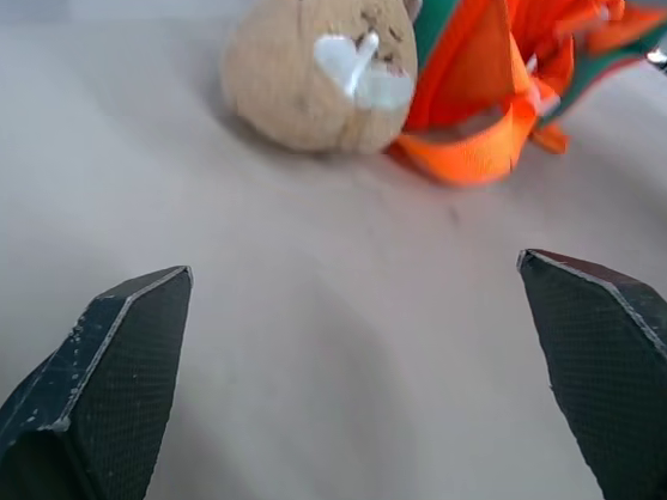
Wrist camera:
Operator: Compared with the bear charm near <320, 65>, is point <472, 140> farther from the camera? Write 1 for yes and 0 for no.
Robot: 1
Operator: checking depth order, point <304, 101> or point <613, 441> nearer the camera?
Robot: Point <613, 441>
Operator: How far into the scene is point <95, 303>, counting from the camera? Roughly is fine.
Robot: 7 cm
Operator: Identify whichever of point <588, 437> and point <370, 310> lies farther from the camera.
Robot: Point <370, 310>
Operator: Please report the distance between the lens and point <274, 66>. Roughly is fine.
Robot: 18 cm
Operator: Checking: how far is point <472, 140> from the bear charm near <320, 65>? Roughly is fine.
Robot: 8 cm
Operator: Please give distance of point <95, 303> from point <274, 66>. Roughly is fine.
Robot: 13 cm
